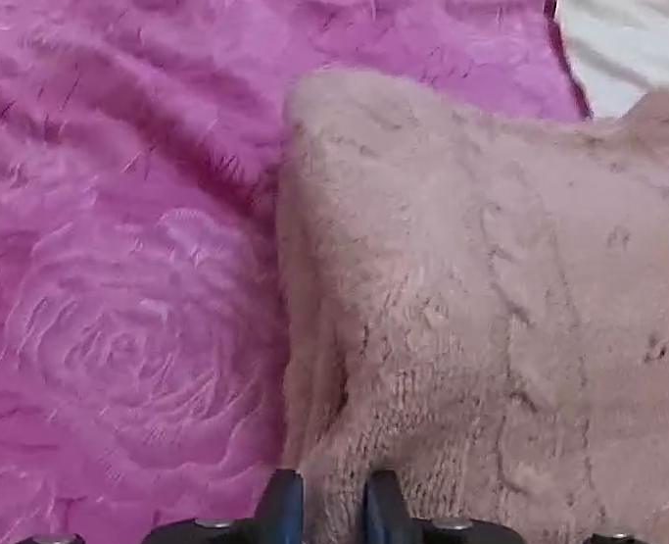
### Answer this for the image: pixel 18,186 closer to the camera than the fuzzy pale pink knitted sweater located at 565,330? Write 1 for yes and 0 for no.
0

### How far does pixel 593,379 lie from the point of view of this shot?
7.1 in

### How much distance lies between pixel 431,121 and the fuzzy pale pink knitted sweater located at 565,330, point to point?
4.0 in

### How far off is pixel 84,367 from whoever took this picture?
8.8 in

### Along the camera's viewing axis, how much farther is pixel 383,106 than pixel 335,517?
4.5 in

### Relative to the camera, is pixel 431,121 farther off than pixel 660,427? Write 1 for yes and 0 for no.
1

